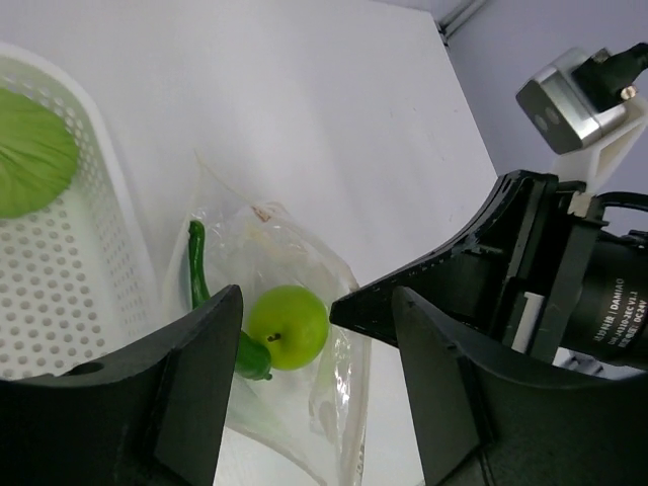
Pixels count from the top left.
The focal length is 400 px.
The off-center distance of the lime-green round fruit near (289, 318) from the gripper centerline is 33 mm left.
The side-to-side move that centers the gripper on the leafy green ball near (38, 151) is 207 mm left.
The forward distance from the fingertips along the approach axis to the leafy green ball near (38, 151) is 153 mm.
The lateral offset of the green chili pepper near (253, 365) from the gripper fingertips is 61 mm left.
Ignoring sideways offset, the green chili pepper near (253, 365) is ahead of the fingertips along the approach axis by 62 mm.
